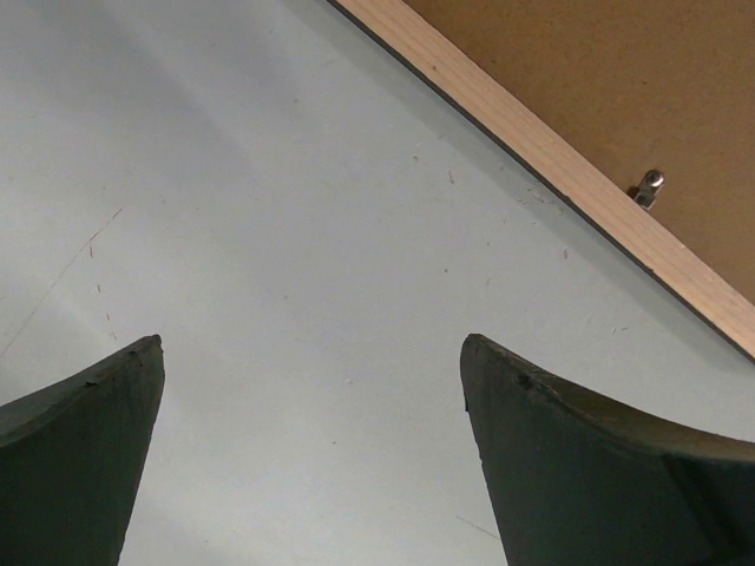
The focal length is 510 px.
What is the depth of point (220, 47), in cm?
21.8
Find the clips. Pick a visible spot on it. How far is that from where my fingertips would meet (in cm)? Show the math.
Where the fingertips would meet: at (310, 348), depth: about 14.9 cm
Clips: at (648, 184), depth: about 20.7 cm
Ahead = object depth - fingertip depth = 20.7 - 14.9 = 5.8 cm
Right of the fingertips: about 13.8 cm
Down from the fingertips: about -6.0 cm
Straight-line distance = sqrt(ahead^2 + right^2 + down^2) = sqrt(5.8^2 + 13.8^2 + (-6.0)^2) = 16.1 cm
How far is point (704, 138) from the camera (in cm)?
20.0
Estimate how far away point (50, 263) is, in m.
0.257
